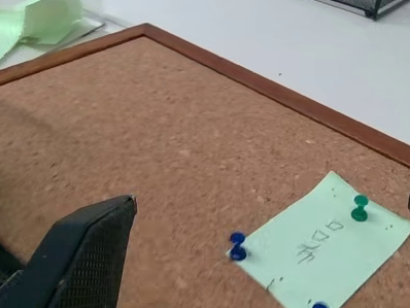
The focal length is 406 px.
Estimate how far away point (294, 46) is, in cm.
37.4
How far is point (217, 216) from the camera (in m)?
0.197
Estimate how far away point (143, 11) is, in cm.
41.8
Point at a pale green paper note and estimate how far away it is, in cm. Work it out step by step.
Position in the image: (324, 246)
Opposite edges: (288, 208), (362, 281)
Size in pixels = √((362 - 288)² + (281 - 208)²) = 104 px
Actual size ≈ 4.9 cm
Distance = focal length · actual size / size in pixels = 406 · 4.9 / 104 = 19.1 cm
